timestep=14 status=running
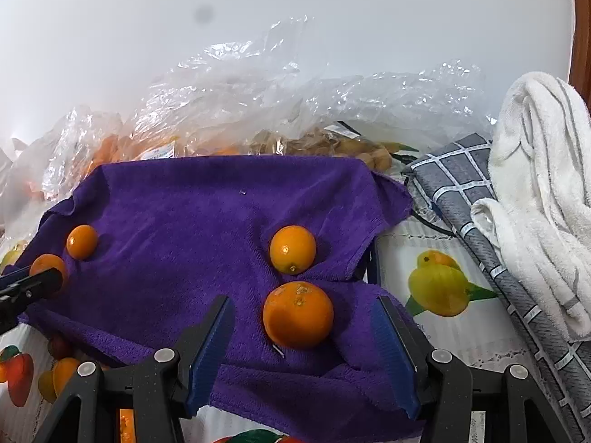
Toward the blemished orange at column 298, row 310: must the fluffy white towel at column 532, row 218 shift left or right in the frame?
Left.

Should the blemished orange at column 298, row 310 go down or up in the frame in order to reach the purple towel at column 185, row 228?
Up.

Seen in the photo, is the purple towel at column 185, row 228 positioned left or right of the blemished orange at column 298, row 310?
Left.

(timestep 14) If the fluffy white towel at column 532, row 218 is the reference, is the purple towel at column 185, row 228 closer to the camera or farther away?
Farther.

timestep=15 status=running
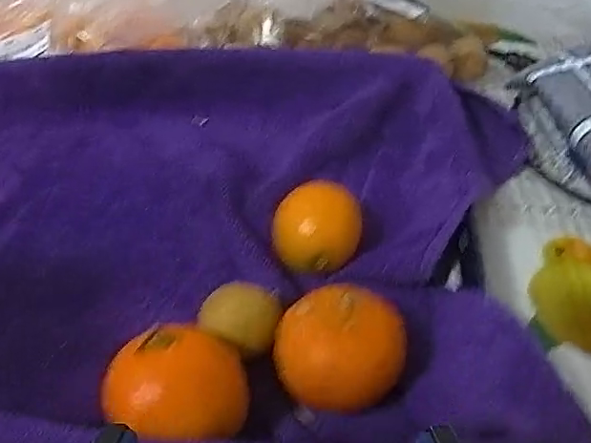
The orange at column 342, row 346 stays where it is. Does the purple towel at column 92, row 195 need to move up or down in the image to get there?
Down.

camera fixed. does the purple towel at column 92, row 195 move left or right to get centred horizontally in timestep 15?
Right.

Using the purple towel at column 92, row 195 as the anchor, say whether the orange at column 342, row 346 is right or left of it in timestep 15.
Right.

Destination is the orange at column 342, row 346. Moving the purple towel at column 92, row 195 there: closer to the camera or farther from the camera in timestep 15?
Closer.

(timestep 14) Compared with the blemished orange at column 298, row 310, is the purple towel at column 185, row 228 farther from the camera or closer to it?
Farther.

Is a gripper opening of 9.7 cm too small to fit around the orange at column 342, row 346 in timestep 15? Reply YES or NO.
NO.

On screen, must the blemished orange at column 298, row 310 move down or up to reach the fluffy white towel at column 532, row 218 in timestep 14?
Up.

